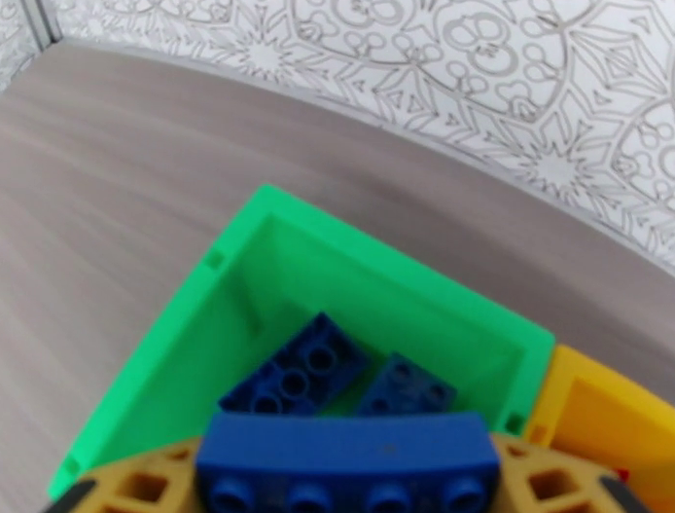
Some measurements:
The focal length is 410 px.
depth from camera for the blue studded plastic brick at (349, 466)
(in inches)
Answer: 2.4
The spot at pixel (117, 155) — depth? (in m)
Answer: 0.254
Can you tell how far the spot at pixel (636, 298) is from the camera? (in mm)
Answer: 221
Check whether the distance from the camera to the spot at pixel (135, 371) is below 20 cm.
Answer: Yes
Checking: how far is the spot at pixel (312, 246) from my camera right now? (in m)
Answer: 0.145
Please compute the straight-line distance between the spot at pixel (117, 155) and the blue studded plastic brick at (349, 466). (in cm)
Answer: 27.3
